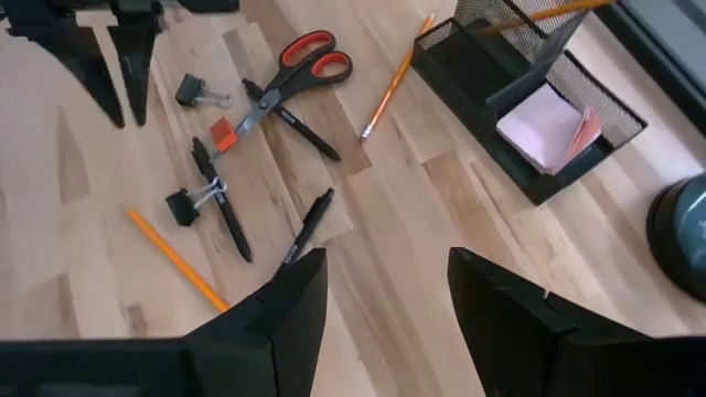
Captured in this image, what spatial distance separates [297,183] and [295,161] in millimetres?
24

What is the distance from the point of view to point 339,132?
0.370 meters

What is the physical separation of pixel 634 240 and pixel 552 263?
83 millimetres

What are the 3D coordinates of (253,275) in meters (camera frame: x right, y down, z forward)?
(-0.097, 0.069, 0.327)

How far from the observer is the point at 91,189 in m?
0.355

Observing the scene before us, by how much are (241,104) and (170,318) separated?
0.727 ft

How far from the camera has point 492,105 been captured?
328mm

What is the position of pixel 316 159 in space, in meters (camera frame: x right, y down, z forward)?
(-0.044, -0.041, 0.361)

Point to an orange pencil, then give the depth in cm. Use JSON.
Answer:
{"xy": [177, 259], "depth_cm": 32.9}

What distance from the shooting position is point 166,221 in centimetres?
34.4

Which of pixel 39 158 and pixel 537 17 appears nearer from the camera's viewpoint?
pixel 537 17

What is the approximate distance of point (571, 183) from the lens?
1.144ft

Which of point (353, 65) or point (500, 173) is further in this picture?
point (353, 65)

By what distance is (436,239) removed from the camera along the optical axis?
0.334 meters

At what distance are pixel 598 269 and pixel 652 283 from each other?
0.048m

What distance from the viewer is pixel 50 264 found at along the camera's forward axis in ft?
1.091

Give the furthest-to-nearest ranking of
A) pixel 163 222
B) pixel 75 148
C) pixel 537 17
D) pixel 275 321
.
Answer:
1. pixel 75 148
2. pixel 163 222
3. pixel 537 17
4. pixel 275 321

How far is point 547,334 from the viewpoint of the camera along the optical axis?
0.197 ft
